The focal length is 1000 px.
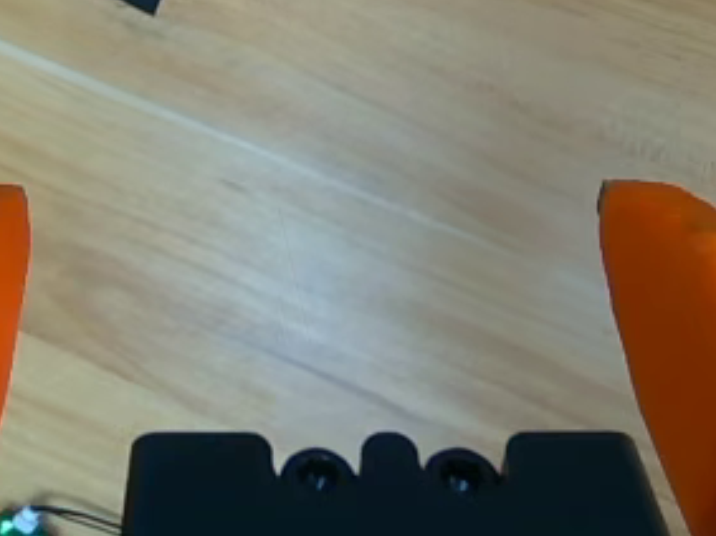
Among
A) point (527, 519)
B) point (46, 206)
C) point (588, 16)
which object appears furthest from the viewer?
point (46, 206)

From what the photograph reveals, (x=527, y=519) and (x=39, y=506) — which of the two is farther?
(x=39, y=506)

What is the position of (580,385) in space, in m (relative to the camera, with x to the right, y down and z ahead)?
(0.070, 0.036, 0.327)

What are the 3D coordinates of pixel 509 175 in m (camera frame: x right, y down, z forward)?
(0.048, -0.030, 0.321)

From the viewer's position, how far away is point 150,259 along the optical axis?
0.336 m

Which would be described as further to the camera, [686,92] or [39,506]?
[39,506]

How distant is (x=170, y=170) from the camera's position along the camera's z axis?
1.089ft

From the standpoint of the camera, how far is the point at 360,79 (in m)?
0.322

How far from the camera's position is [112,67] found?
1.082 feet

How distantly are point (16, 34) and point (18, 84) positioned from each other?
18 mm

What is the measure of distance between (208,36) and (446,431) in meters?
0.152

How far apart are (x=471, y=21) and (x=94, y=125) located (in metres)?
0.132

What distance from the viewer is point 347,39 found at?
1.052 ft

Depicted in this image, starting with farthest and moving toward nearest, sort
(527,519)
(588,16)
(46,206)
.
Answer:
(46,206)
(588,16)
(527,519)

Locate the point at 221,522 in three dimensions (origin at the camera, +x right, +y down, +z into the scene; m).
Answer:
(-0.010, 0.019, 0.076)

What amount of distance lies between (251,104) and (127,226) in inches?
2.36

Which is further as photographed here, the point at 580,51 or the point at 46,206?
the point at 46,206

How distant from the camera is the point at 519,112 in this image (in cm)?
31.9

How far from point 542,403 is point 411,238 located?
0.067m

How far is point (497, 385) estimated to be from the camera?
33.0 centimetres

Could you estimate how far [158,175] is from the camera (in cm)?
33.3

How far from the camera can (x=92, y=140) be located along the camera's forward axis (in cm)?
33.3

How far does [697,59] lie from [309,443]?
17.5 centimetres
